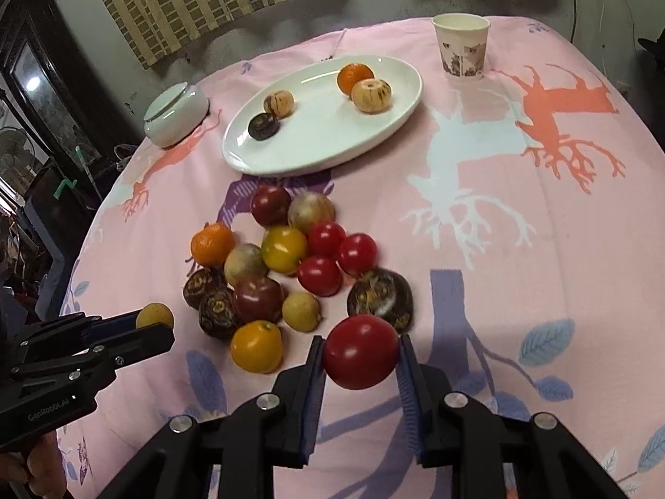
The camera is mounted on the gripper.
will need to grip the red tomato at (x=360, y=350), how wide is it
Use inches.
~1.1 in
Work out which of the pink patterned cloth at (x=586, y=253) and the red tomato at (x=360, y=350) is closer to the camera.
the red tomato
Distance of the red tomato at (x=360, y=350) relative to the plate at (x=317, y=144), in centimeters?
~27.5 cm
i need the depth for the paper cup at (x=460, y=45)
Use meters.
~0.268 m
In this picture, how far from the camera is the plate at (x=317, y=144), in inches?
~12.5 in
